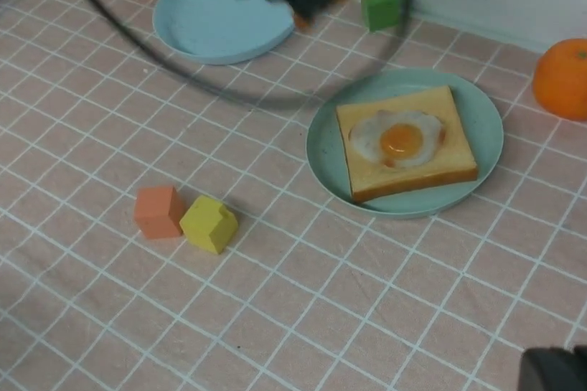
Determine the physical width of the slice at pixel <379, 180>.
About 111 mm
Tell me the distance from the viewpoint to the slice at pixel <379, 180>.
About 595 mm
